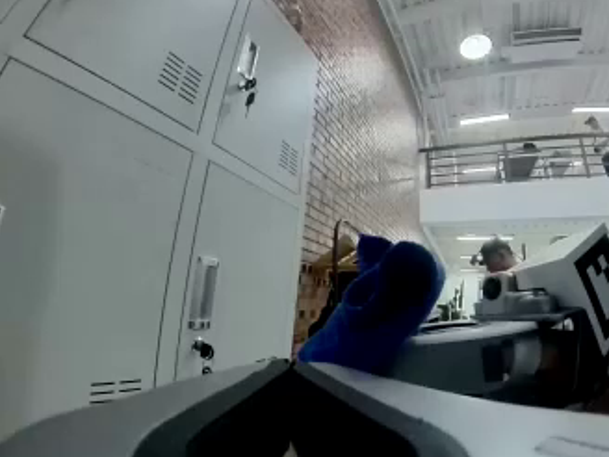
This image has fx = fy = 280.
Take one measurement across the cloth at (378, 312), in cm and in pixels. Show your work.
Physical span ~ 3.7 cm
Endpoints: (343, 293), (414, 333)
Span in the image = sqrt((414 - 343)**2 + (333 - 293)**2) = 81 px
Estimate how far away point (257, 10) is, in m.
0.52
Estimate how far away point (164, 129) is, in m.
0.35
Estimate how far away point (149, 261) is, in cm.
32.9
